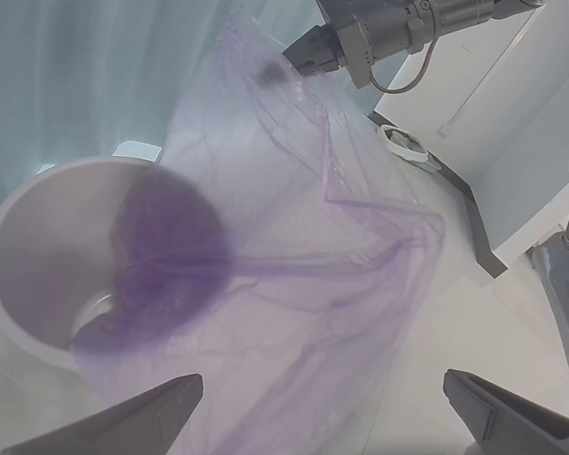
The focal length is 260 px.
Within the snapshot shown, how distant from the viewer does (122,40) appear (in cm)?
38.5

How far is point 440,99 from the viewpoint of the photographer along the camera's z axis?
5.678ft

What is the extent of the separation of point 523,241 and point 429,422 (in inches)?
40.52

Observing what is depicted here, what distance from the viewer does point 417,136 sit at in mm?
1961

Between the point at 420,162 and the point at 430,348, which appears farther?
the point at 420,162

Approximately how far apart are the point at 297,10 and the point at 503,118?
1.862 meters

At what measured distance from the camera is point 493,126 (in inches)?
62.24

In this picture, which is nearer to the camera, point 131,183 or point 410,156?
point 131,183

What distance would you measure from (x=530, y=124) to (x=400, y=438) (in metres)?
2.266

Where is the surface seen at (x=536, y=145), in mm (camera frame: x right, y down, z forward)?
(1559, -564, 1155)

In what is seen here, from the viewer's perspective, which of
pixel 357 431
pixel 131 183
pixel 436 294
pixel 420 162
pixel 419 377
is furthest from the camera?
pixel 420 162

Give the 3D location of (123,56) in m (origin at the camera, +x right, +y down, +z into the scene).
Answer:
(-0.317, -0.330, 0.418)

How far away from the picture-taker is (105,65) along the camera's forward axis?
1.232 ft

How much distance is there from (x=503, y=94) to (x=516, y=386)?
1988 millimetres

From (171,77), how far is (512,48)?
223.0 centimetres

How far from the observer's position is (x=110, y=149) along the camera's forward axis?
0.539 m

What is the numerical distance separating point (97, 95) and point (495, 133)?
2.364 metres

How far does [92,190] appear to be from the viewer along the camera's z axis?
0.262m

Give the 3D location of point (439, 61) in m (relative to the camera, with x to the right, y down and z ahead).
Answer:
(1.135, -1.297, 1.590)

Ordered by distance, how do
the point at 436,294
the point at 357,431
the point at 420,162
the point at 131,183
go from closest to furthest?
1. the point at 131,183
2. the point at 357,431
3. the point at 436,294
4. the point at 420,162

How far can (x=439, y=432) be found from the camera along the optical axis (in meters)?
0.391

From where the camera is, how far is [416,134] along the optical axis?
196.0 cm

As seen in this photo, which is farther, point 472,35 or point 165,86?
point 472,35
